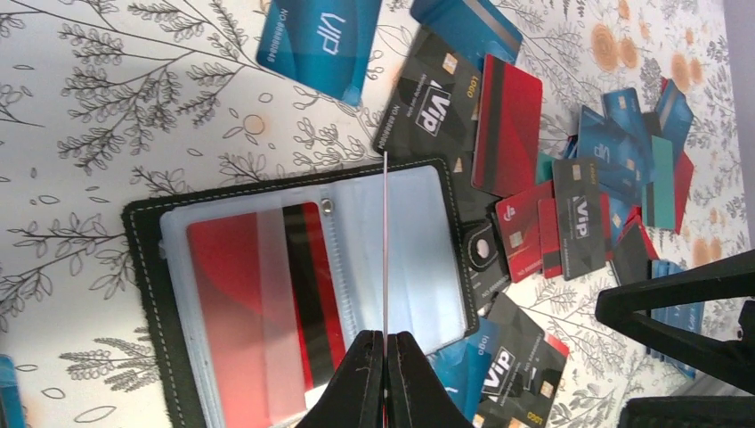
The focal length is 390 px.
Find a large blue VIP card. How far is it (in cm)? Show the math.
Pixel: (318, 31)
Edge pixels: (263, 29), (369, 53)
Size in the image = √((369 − 263)² + (53 − 29)²) = 109 px
Actual size ≈ 5.4 cm
Distance from the camera = focal length × actual size / size in the image = 390 × 5.4 / 109 = 19.3 cm
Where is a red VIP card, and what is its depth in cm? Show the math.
Pixel: (504, 165)
Edge pixels: (501, 196), (514, 66)
Size in the image = √((514 − 501)² + (196 − 66)²) = 131 px
Actual size ≈ 8.8 cm
Distance from the camera = focal length × actual size / size in the image = 390 × 8.8 / 131 = 26.2 cm
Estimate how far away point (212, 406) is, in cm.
14.5
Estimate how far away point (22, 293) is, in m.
0.126
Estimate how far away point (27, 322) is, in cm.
12.6
